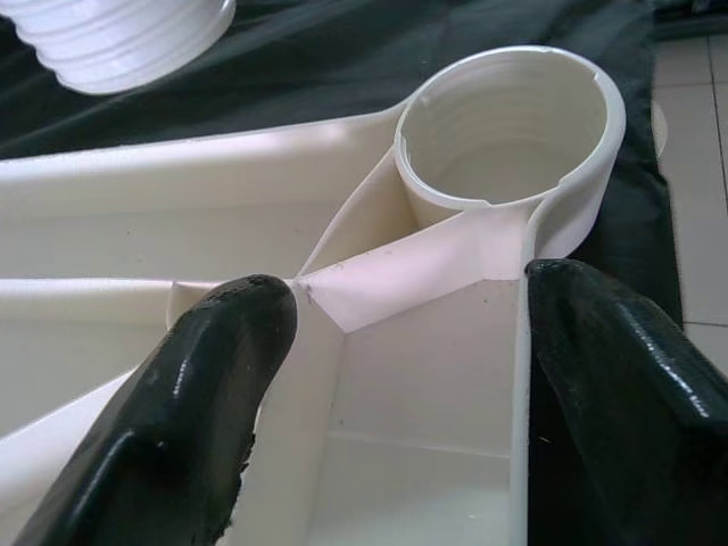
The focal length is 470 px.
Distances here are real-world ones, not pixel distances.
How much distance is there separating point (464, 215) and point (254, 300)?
0.209ft

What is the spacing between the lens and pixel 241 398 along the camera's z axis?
74 millimetres

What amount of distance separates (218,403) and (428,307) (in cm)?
9.9

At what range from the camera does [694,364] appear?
0.060 meters

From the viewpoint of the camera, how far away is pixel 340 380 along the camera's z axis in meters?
0.153

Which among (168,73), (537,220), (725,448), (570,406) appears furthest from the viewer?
(168,73)

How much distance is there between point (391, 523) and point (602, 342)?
0.085 metres

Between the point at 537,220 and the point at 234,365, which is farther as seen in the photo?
the point at 537,220

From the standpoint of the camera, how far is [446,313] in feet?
0.499

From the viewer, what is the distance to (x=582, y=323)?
0.253ft

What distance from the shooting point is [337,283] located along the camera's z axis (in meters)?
0.135

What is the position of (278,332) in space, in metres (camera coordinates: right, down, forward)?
(-0.018, 0.013, 0.093)

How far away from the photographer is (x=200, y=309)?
75 mm

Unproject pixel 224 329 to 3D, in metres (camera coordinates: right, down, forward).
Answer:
(-0.023, 0.009, 0.072)

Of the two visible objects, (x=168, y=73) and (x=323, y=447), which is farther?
(x=168, y=73)

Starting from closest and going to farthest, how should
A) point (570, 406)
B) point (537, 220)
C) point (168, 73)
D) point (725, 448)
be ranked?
point (725, 448) < point (570, 406) < point (537, 220) < point (168, 73)

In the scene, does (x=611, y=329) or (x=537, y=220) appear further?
(x=537, y=220)

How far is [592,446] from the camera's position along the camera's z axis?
73mm

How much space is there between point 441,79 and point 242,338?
0.116 meters

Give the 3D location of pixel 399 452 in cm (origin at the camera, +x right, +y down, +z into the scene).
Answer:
(1.0, 5.4, 13.5)

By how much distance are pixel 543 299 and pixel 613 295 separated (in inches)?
0.66

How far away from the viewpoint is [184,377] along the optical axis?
62 millimetres
